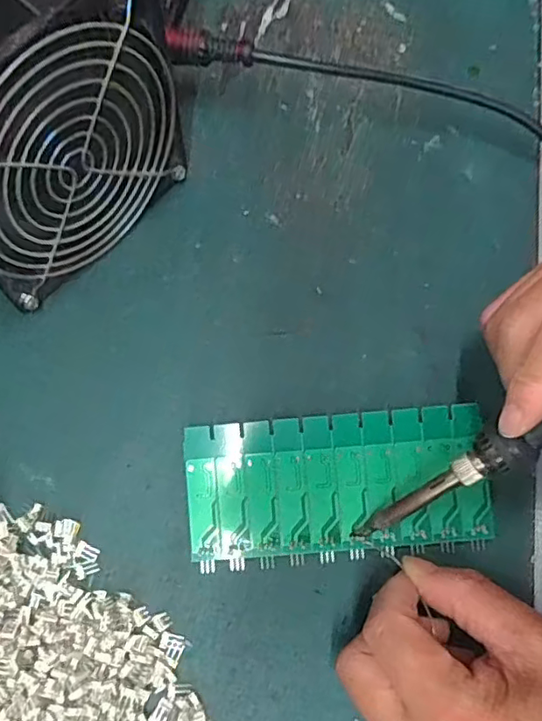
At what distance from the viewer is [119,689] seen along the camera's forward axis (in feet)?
0.749

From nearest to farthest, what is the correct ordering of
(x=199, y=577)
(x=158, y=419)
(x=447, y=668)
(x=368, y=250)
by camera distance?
(x=447, y=668)
(x=199, y=577)
(x=158, y=419)
(x=368, y=250)

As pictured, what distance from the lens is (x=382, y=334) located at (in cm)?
30.8

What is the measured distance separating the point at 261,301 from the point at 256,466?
3.60 inches

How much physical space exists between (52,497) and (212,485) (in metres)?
0.079

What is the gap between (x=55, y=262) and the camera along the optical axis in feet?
0.958

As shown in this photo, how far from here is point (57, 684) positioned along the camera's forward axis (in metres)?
0.226

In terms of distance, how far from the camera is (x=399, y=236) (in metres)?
0.327

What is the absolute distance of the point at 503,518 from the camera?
0.273 m

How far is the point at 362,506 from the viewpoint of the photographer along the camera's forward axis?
10.46 inches

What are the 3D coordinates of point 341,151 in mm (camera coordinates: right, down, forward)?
(37, -110, 349)

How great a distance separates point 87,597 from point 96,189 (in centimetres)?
18.9

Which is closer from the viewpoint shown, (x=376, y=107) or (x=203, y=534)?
(x=203, y=534)

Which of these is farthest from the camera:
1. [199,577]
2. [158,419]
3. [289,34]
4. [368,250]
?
[289,34]

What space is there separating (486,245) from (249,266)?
12.2cm

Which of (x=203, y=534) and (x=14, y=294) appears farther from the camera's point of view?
(x=14, y=294)

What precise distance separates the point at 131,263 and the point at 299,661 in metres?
0.217

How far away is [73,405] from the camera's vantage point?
0.290 m

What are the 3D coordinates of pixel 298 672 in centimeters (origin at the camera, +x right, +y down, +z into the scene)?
(1.2, 14.1, 24.4)

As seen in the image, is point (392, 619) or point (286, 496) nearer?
point (392, 619)

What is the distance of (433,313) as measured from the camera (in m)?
0.310

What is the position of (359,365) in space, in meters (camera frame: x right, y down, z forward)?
(0.043, 0.005, 0.301)

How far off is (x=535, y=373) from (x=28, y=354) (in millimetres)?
234
